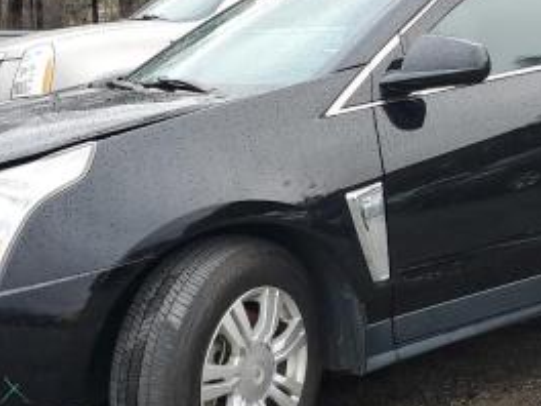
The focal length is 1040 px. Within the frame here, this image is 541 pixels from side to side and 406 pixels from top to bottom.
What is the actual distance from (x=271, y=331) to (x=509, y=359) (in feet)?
5.34

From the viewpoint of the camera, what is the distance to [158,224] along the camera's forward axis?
2880 millimetres

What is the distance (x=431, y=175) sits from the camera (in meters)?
3.39

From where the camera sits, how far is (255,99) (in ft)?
10.6

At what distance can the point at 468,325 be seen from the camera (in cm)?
358

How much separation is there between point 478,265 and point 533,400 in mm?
700

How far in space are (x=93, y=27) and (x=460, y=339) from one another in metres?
5.20

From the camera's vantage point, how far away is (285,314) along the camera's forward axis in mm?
3135

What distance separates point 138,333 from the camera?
286 centimetres

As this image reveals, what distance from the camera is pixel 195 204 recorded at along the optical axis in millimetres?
2933

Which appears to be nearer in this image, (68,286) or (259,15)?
(68,286)

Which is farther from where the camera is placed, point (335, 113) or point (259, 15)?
point (259, 15)

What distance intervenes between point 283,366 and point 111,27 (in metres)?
5.36

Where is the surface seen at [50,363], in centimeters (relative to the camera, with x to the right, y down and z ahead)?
(-59, 43, 282)

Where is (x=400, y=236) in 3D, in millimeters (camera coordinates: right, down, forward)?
(421, 109, 3328)

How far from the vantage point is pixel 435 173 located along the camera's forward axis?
11.1 feet

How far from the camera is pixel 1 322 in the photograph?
9.08 ft

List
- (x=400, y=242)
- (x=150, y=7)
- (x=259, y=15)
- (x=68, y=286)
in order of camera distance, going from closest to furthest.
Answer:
(x=68, y=286) → (x=400, y=242) → (x=259, y=15) → (x=150, y=7)

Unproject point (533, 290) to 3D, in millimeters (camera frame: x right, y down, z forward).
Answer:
(964, 319, 3730)

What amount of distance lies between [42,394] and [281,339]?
717mm

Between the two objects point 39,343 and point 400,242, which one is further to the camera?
point 400,242

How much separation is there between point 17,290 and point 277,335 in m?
0.79

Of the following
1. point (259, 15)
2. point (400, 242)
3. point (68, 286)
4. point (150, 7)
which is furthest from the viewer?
point (150, 7)
